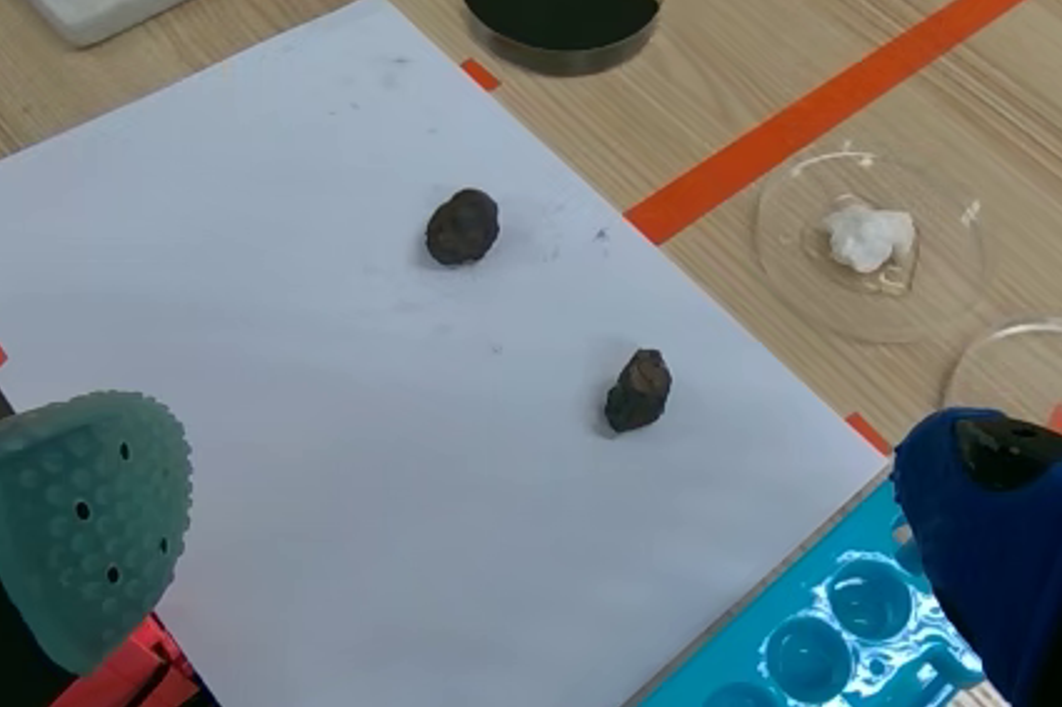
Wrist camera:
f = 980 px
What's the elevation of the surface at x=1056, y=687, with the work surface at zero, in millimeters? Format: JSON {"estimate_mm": 201}
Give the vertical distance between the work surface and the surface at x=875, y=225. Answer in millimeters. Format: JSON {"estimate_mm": 15}
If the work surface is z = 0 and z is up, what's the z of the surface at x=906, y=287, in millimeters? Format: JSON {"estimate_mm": 0}
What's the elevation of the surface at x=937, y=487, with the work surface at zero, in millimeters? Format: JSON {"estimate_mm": 194}
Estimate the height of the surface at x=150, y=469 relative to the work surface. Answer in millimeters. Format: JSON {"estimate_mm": 194}
